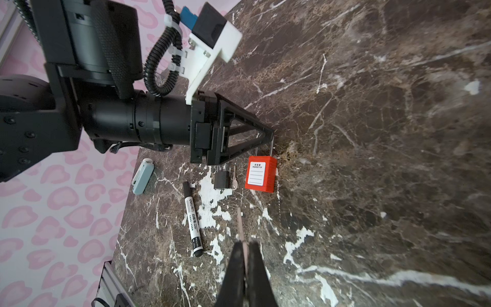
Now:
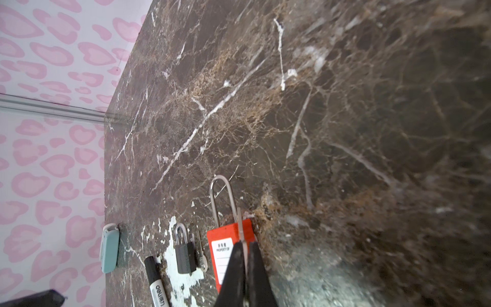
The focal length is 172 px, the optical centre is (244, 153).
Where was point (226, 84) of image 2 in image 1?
[282, 80]
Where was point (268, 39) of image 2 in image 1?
[316, 63]
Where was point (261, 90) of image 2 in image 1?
[304, 90]
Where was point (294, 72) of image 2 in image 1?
[326, 86]
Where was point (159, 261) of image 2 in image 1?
[193, 186]
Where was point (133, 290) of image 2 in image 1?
[159, 208]
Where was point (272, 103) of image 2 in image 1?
[309, 99]
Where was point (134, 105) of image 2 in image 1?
hidden
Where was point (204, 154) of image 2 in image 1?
hidden
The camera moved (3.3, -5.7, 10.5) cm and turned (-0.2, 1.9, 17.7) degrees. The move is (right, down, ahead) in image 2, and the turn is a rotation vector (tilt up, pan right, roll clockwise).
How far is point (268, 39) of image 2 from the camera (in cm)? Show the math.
In image 1: (316, 63)
Lens distortion: small, but non-square pixels can throw off triangulation
Estimated depth ≈ 13.8 cm
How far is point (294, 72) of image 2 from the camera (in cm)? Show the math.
In image 1: (326, 86)
Lens distortion: small, but non-square pixels can throw off triangulation
Estimated depth ≈ 12.2 cm
